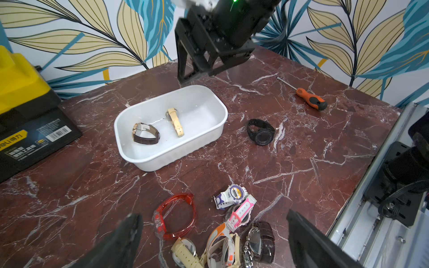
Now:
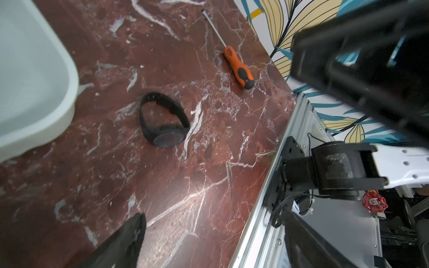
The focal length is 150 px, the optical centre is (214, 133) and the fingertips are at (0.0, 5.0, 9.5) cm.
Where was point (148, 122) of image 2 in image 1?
[252, 130]
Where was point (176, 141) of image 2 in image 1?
[268, 140]
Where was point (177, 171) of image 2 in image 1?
[270, 158]
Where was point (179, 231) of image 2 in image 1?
[277, 192]
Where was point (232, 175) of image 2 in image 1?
[318, 167]
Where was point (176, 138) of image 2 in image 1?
[268, 137]
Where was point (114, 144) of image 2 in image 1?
[237, 143]
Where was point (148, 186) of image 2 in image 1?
[254, 163]
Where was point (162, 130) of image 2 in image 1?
[259, 130]
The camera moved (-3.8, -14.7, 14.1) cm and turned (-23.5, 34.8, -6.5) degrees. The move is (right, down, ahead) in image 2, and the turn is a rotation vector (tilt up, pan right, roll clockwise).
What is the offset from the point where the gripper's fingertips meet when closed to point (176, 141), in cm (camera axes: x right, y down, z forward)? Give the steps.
In image 1: (268, 140)
Lens distortion: small
Without the rotation = (268, 140) rotated by (23.5, -34.8, 6.5) degrees = (176, 76)
Parallax in y = 76 − 141 = -65 px
Pixels from centre = 76 − 133 = -57 px
Depth = (focal length × move down − pixels from centre × move ahead) / parallax = (150 × (-14.7) − (-57) × 14.1) / (-65) = (-2205 − (-803.7)) / (-65) = -1401.3 / (-65) = 21.6 cm
Right of the camera = (x − centre x) × depth / focal length = (176 − 214) × 21.6 / 150 = -5.5 cm
Down from the camera = (y − centre y) × depth / focal length = (141 − 133) × 21.6 / 150 = 1.2 cm
Offset = (right, down, depth) − fingertips = (-5.5, 1.2, 21.6) − (0.0, 5.0, 9.5) = (-5.5, -3.8, 12.1) cm
Would closing now pinch that exact spot? no
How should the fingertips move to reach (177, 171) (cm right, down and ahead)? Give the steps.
In image 1: (270, 158)
Lens distortion: small
Without the rotation = (270, 158) rotated by (23.5, -34.8, 6.5) degrees = (175, 95)
Parallax in y = 95 − 171 = -76 px
Pixels from centre = 95 − 133 = -38 px
Depth = (focal length × move down − pixels from centre × move ahead) / parallax = (150 × (-14.7) − (-38) × 14.1) / (-76) = (-2205 − (-535.8)) / (-76) = -1669.2 / (-76) = 22.0 cm
Right of the camera ≈ -5.4 cm
Down from the camera ≈ 5.2 cm
Offset = (right, down, depth) − fingertips = (-5.4, 5.2, 22.0) − (0.0, 5.0, 9.5) = (-5.4, 0.2, 12.5) cm
Would closing now pinch that exact spot? no
